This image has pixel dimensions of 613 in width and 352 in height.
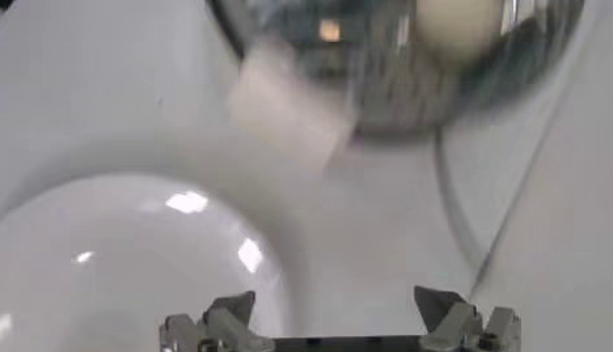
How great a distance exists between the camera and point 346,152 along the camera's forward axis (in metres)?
0.511

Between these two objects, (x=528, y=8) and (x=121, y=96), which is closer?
(x=528, y=8)

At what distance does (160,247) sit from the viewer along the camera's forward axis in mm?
445

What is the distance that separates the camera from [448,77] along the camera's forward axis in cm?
37.7

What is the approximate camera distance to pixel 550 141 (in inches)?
22.99

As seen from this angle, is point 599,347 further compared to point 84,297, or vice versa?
point 599,347

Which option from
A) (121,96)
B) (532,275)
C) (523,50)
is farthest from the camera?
(532,275)

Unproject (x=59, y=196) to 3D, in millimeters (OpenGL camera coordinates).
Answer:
(-229, -20, -409)

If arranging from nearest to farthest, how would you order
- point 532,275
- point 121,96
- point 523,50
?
point 523,50
point 121,96
point 532,275

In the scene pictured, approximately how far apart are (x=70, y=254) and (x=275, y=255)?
0.204m

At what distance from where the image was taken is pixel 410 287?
20.26 inches

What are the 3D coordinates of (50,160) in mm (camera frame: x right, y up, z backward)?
(-251, 15, -435)

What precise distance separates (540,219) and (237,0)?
18.61 inches

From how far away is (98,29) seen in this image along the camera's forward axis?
0.457 meters

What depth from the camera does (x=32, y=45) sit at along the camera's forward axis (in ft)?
1.447

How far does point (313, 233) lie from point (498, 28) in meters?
0.276

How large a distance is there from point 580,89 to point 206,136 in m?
0.523

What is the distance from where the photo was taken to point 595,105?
60.9 cm

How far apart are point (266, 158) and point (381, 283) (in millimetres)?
200

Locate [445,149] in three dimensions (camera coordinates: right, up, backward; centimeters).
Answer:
(17.8, 3.3, -54.5)

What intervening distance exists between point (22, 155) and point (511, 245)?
568mm

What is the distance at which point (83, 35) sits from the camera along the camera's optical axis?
1.486ft

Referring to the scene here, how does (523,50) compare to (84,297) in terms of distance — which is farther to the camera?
(84,297)
